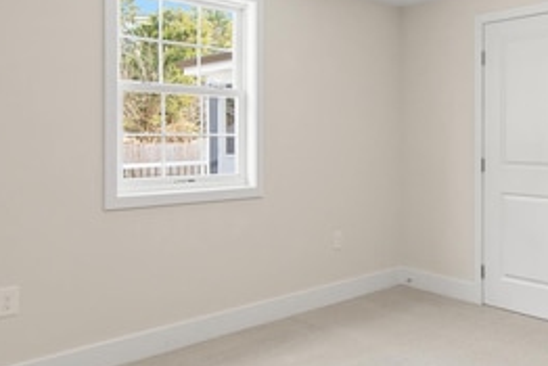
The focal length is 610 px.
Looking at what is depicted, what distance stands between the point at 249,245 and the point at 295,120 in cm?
92

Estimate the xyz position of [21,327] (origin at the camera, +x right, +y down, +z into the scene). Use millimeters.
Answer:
(-1188, 683, 3110)

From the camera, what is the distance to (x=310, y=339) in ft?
12.1

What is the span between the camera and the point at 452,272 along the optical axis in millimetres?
4547

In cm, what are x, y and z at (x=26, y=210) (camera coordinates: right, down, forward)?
(-117, 12, 309)

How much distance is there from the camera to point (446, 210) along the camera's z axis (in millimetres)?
4577

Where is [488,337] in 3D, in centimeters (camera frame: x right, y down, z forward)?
(132, 94, 362)

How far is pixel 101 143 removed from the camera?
331cm

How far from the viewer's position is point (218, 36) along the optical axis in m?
3.90

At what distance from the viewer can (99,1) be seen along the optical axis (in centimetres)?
326

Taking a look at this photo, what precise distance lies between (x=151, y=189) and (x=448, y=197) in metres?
2.24

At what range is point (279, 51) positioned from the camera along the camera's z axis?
4053 millimetres

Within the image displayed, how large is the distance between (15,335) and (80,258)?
1.48ft

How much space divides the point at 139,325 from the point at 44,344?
1.64ft

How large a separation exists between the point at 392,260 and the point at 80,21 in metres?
2.97

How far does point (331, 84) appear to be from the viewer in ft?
14.4

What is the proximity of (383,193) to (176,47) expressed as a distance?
6.69 ft

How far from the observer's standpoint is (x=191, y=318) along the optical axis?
372cm
